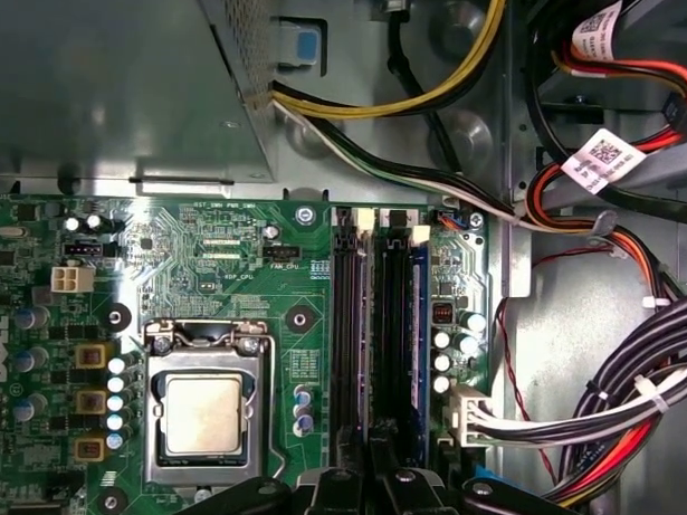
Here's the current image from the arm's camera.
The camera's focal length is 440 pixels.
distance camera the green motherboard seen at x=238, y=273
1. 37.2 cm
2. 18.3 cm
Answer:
2
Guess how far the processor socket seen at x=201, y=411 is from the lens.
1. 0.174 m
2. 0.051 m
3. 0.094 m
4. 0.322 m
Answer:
1
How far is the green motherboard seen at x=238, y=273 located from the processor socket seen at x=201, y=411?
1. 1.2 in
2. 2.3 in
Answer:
2
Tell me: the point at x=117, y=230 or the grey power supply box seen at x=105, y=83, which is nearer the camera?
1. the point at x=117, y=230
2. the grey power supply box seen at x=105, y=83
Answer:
2
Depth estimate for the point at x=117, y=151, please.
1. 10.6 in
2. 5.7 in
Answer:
2
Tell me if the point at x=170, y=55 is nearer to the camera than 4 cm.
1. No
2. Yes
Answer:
1
